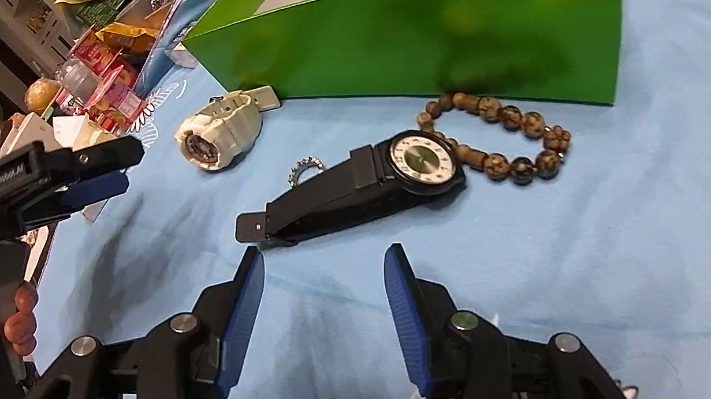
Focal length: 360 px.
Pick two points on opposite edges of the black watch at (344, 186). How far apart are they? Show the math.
True size ~ 3.2 cm
Opposite edges: (337, 163), (356, 226)
Size in the image = sqrt((356 - 337)**2 + (226 - 163)**2) = 66 px
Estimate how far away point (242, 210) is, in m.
0.214
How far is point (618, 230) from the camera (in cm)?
10.2
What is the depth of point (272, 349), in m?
0.149
